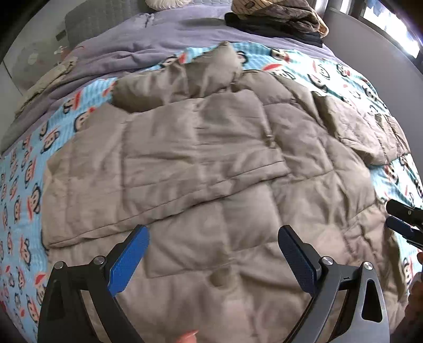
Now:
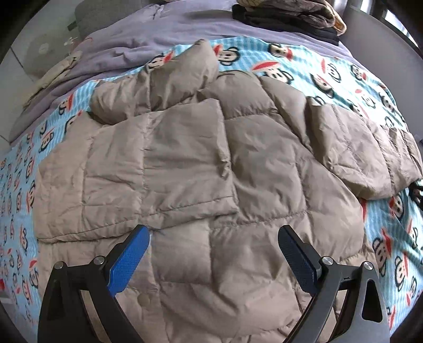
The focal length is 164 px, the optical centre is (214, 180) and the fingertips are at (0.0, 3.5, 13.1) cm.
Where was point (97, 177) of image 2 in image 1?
[143, 157]
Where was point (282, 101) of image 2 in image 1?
[298, 94]
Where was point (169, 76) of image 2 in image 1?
[205, 69]
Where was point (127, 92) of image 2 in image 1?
[162, 81]
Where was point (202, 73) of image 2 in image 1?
[232, 69]
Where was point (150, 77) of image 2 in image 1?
[185, 69]
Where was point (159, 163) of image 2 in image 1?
[214, 139]
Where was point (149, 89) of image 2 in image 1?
[187, 79]
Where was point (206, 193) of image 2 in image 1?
[267, 158]
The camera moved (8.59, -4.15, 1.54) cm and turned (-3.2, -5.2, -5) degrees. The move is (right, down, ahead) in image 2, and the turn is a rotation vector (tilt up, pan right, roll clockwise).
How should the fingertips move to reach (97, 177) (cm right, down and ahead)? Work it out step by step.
Match in image 1: (143, 157)
Lens distortion: too large to triangulate
Depth ≈ 18.8 cm
Right of the camera ≈ -16.4 cm
Down from the camera ≈ -0.4 cm
Offset = (right, down, depth) - fingertips = (-16.4, -0.4, 18.8) - (0.0, 3.5, 13.1) = (-16.4, -3.9, 5.7) cm
Between the fingers? no
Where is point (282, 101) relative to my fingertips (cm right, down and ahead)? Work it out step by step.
Match in image 1: (298, 94)
Lens distortion: too large to triangulate
Depth ≈ 19.4 cm
Right of the camera ≈ 9.4 cm
Down from the camera ≈ -10.9 cm
Offset = (right, down, depth) - fingertips = (9.4, -10.9, 19.4) - (0.0, 3.5, 13.1) = (9.4, -14.4, 6.3) cm
Between the fingers? no
